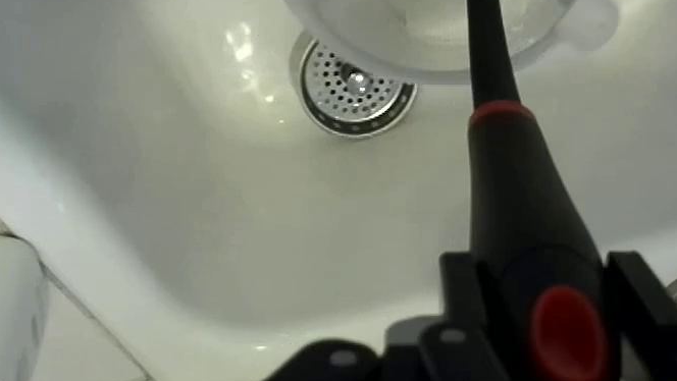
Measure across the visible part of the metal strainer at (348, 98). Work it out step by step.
Actual size: about 7.9 cm
Opposite edges: (295, 73), (400, 122)
Size in the image = sqrt((400 - 295)^2 + (122 - 73)^2) = 116 px
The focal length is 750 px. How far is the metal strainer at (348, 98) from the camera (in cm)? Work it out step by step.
Distance from the camera = focal length * actual size / size in the image = 750 * 7.9 / 116 = 51.1 cm
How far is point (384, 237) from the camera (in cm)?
44.3
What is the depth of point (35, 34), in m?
0.34
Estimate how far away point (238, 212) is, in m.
0.46
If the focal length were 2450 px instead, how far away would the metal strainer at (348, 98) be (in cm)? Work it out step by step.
Distance from the camera = focal length * actual size / size in the image = 2450 * 7.9 / 116 = 166.9 cm
